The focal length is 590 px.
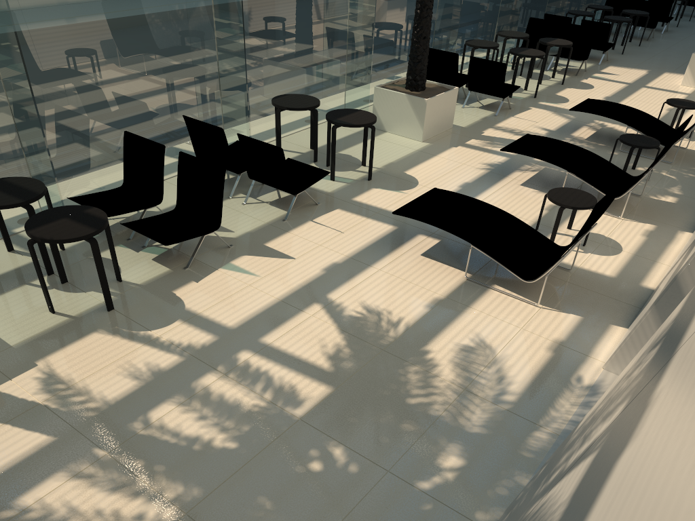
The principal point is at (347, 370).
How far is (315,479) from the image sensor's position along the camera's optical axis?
4.10 metres

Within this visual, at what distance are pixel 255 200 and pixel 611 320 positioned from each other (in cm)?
446

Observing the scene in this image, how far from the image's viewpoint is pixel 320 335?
5.38m

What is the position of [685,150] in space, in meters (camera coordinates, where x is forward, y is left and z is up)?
(9.76, -5.58, 3.62)

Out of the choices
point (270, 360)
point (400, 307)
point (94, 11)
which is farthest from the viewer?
point (94, 11)

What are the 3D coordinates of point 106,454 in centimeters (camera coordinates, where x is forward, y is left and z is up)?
(419, 171, -59)

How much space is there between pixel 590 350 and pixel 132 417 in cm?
399

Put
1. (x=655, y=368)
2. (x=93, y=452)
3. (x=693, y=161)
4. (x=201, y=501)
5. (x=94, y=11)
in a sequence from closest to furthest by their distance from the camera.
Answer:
(x=655, y=368) < (x=201, y=501) < (x=93, y=452) < (x=94, y=11) < (x=693, y=161)

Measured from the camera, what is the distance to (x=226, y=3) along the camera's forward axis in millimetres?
7218

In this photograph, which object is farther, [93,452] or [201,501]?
[93,452]

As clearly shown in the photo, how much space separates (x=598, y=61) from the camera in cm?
1460

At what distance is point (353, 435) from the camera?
4.44 m

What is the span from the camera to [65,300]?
5618 mm

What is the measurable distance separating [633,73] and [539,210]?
29.0 feet

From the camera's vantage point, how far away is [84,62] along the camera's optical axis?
639 centimetres

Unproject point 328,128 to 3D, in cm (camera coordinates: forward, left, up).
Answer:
(816, 27, 334)

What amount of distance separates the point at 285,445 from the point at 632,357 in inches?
118

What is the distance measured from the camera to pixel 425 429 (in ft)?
14.8

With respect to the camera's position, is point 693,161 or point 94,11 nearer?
point 94,11

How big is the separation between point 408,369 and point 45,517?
9.61 feet

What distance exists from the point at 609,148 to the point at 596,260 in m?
4.05

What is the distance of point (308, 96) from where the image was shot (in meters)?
8.47

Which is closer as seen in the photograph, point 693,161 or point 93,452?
point 93,452
